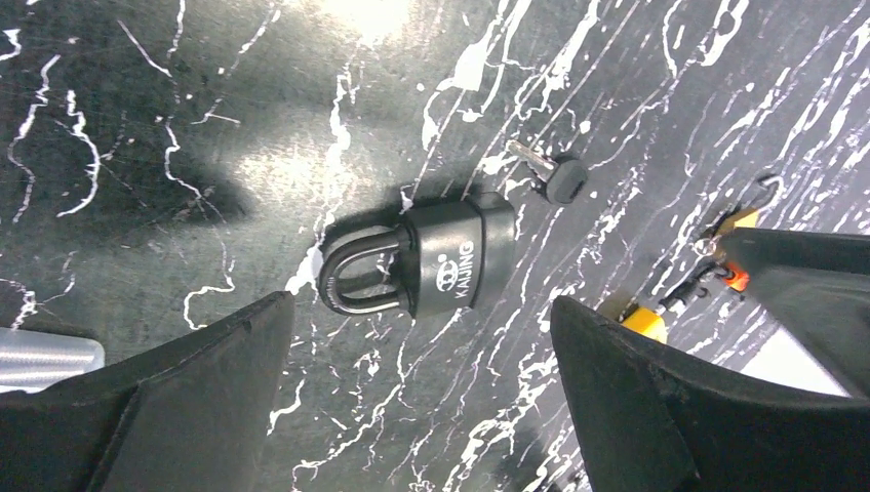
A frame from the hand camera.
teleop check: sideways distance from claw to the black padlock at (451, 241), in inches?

0.5 in to the right, more or less.

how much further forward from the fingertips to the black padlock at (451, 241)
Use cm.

About 4.2 cm.

